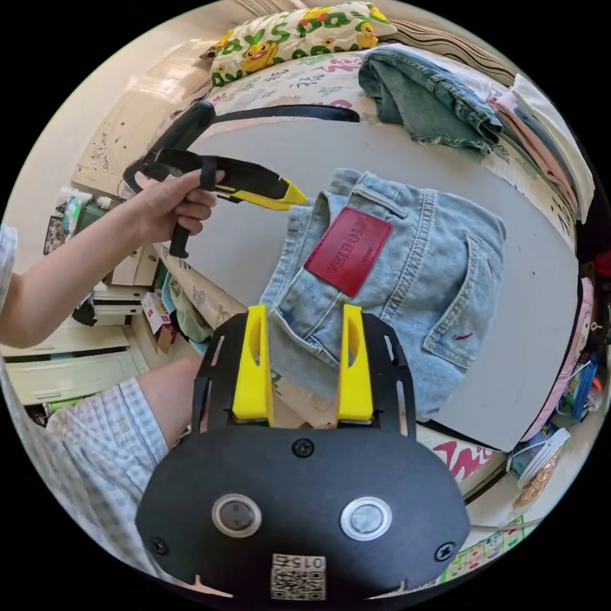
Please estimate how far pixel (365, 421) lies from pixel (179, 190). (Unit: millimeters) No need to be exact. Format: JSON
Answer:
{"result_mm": 232}
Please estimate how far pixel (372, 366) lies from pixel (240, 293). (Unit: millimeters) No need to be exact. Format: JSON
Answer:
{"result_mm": 262}
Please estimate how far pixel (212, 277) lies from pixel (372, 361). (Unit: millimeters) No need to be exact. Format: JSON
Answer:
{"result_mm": 331}
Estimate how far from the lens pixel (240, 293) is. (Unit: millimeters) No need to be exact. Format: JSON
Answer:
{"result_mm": 292}
